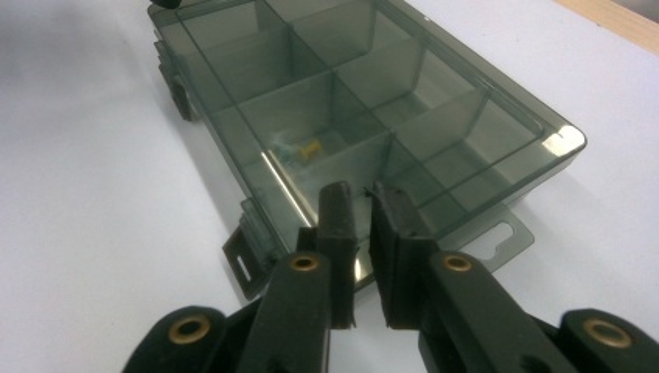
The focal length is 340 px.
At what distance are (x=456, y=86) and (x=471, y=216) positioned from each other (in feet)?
0.312

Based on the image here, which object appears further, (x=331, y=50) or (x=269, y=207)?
(x=331, y=50)

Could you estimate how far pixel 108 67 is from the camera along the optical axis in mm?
231

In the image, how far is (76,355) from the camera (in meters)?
0.133

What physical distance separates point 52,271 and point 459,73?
0.222 meters

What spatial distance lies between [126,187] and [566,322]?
7.55 inches

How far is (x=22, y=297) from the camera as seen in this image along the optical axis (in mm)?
146

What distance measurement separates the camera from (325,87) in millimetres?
173

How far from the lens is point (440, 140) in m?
0.180

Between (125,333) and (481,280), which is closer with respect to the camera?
(481,280)

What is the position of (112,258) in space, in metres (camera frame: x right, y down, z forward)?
(-0.100, 0.033, 0.156)

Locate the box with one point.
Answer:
(373, 101)

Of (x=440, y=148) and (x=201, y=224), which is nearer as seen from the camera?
(x=201, y=224)

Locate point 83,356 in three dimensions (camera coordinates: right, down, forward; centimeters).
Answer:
(-9.8, 6.8, 13.3)

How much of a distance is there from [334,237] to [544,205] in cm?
15.5

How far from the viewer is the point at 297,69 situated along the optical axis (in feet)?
0.682

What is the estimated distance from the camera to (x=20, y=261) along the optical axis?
15.4cm

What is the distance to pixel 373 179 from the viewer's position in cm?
16.4
